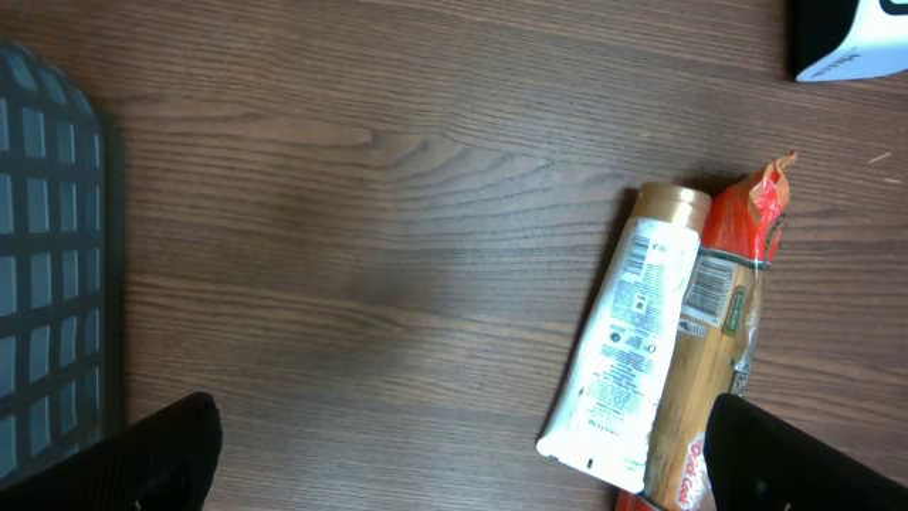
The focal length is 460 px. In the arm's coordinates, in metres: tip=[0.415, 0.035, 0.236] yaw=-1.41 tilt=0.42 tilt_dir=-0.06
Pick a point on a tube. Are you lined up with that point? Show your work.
Tube: pixel (593, 437)
Going straight down, the gripper lands at: (423, 289)
Gap right in the picture ~ 0.122 m
Gap up in the picture ~ -0.105 m
Picture right, in the arm's axes = (cos(yaw), sin(yaw)) = (cos(-1.41), sin(-1.41)) = (0.160, -0.987)
Picture up, in the arm's axes = (-sin(yaw), cos(yaw)) = (0.987, 0.160)
Move = gap right * picture right + gap up * picture up = 0.122 * (0.160, -0.987) + (-0.105) * (0.987, 0.160) = (-0.084, -0.137) m
Goal = tip + move = (0.415, 0.035) + (-0.084, -0.137) = (0.331, -0.102) m
Distance to move = sqrt((-0.084)**2 + (-0.137)**2) = 0.161 m
Lined up (within 0.02 m)? 0.161 >= 0.02, so no
